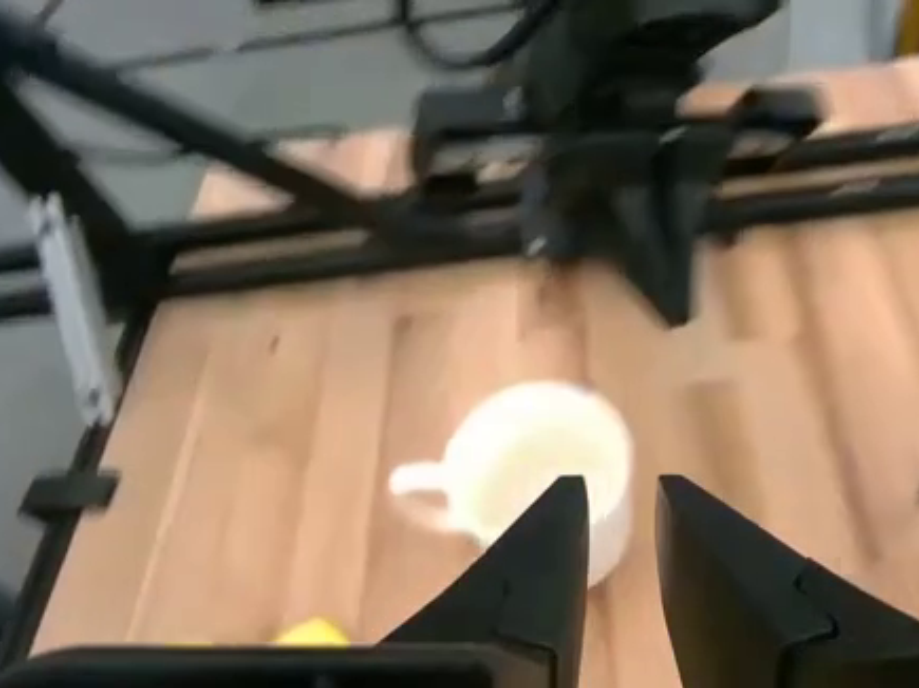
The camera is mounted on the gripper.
How far to the side of the end effector does the white mug lie? In centimeters, please. Positive means right. -2.3
What's the forward offset of the white mug from the fingertips along the tool axis? In centimeters, please. 20.6
